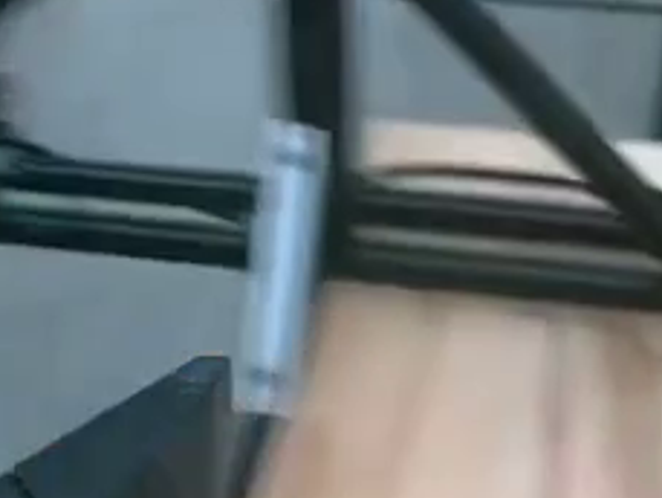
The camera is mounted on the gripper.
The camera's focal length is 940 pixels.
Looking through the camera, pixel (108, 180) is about 24.2 in away.
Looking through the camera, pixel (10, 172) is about 23.8 in away.
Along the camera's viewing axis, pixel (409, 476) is 17.8 in out.
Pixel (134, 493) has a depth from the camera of 2.9 in.
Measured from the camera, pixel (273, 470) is 18.1 in away.
